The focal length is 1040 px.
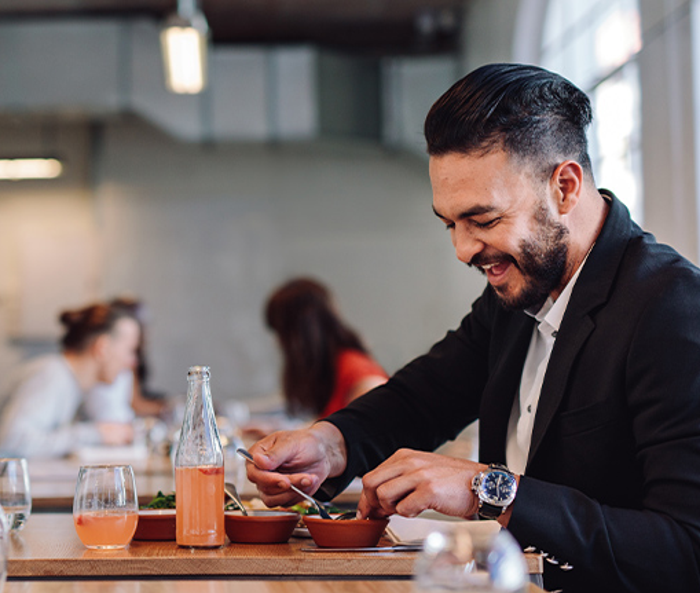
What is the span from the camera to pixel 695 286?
4.92 ft

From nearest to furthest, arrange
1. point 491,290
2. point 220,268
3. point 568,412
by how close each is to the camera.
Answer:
point 568,412
point 491,290
point 220,268

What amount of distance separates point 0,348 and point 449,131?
6399mm

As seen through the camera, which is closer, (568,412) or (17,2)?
(568,412)

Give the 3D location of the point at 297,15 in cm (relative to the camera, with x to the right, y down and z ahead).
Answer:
(-35, -189, 697)

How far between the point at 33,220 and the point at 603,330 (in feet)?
21.3

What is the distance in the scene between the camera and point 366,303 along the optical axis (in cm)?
732

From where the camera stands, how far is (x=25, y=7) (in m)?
6.55

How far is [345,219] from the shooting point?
742 centimetres

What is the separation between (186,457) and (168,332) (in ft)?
19.6

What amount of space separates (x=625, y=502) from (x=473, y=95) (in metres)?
0.66

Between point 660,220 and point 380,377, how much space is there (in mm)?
1233

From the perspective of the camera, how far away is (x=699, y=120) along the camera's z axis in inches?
141

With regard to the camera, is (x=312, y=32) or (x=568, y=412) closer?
(x=568, y=412)

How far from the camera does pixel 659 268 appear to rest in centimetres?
156

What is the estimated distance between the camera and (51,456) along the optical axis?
12.7 feet

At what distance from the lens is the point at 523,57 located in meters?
5.72

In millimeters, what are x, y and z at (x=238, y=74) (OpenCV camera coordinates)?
(-742, -1476, 6888)

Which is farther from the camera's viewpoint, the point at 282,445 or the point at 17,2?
the point at 17,2

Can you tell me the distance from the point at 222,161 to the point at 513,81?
5.94 m

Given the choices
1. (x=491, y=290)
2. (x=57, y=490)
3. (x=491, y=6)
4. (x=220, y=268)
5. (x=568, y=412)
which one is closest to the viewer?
(x=568, y=412)

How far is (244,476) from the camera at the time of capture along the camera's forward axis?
9.00 ft

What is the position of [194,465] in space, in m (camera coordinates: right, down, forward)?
(-0.22, 0.24, 1.45)
